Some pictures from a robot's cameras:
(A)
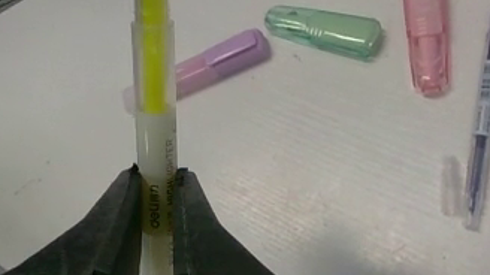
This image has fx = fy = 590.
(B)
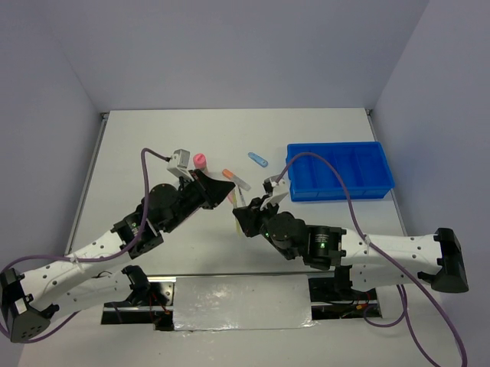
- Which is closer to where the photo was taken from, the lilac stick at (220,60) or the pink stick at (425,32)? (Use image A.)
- The pink stick.
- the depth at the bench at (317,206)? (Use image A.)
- ~0.367 meters.
